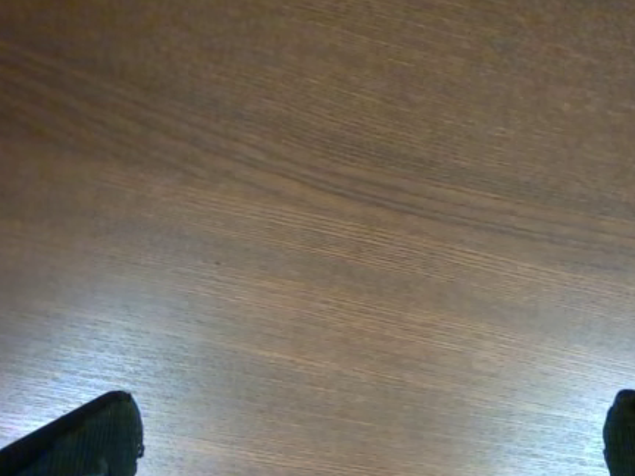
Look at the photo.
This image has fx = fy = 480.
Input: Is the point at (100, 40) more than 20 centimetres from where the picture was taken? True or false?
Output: True.
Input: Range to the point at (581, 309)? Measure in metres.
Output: 0.277 metres.
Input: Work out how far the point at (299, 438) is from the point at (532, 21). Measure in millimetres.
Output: 291 millimetres.
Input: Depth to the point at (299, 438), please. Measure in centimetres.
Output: 31.6 centimetres.
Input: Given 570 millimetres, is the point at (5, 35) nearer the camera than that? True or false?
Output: True.
